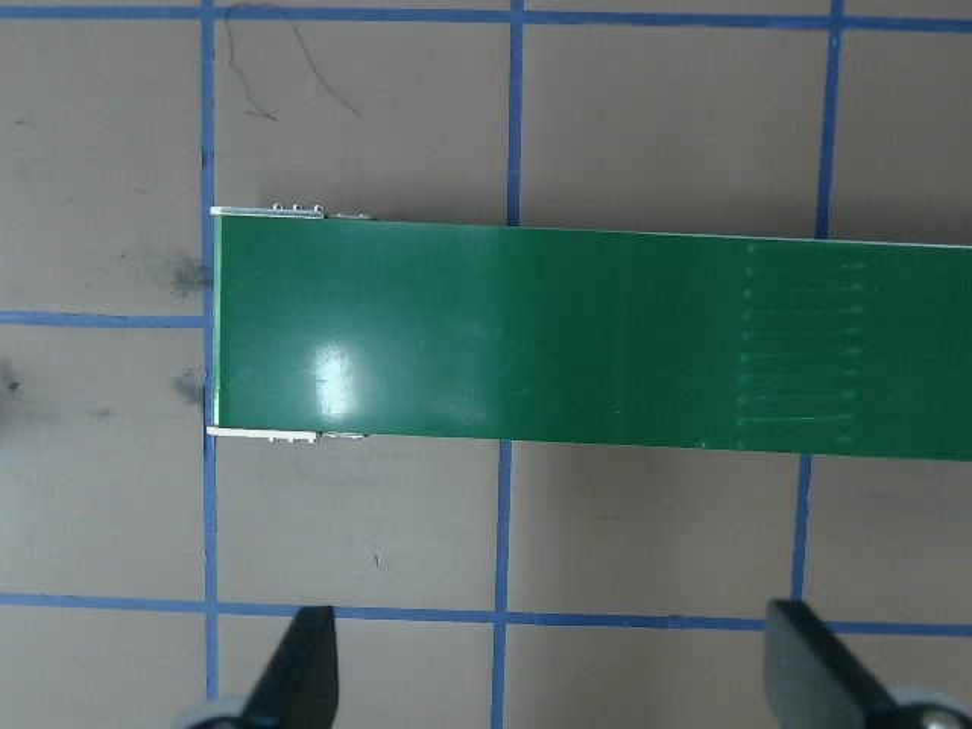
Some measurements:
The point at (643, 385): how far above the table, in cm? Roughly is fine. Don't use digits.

seven centimetres

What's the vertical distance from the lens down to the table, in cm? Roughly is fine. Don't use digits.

fifty-six centimetres

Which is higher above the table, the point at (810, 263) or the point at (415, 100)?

the point at (810, 263)

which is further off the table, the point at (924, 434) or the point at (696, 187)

the point at (924, 434)

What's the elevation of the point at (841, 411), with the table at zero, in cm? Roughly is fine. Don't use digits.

seven centimetres

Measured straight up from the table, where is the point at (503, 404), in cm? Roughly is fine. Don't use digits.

seven centimetres

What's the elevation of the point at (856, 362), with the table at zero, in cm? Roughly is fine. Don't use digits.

seven centimetres

